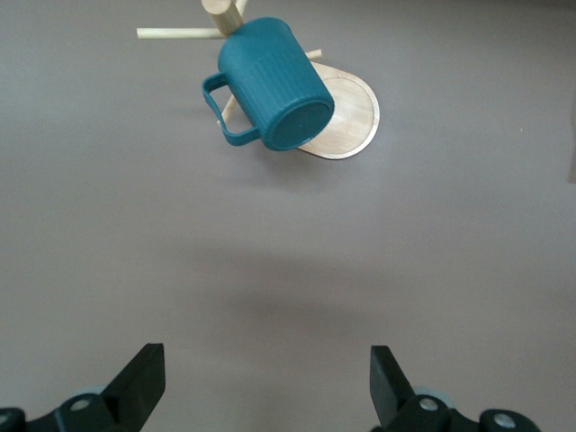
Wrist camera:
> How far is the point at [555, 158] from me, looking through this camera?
21.2in
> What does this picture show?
It shows a blue mug on a wooden mug stand over a plain grey surface, with two black gripper fingers in the foreground.
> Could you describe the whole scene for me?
A teal-blue mug with ribbed sides hangs on a pale wooden stand with peg-like arms and a rounded base. It sits on a plain grey surface, seen from above. Two black gripper fingers reach in from the bottom corners.
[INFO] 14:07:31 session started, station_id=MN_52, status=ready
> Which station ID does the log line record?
The station ID recorded is MN_52.
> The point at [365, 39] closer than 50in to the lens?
yes
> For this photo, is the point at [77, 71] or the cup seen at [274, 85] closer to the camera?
the cup seen at [274, 85]
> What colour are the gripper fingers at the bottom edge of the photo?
Black
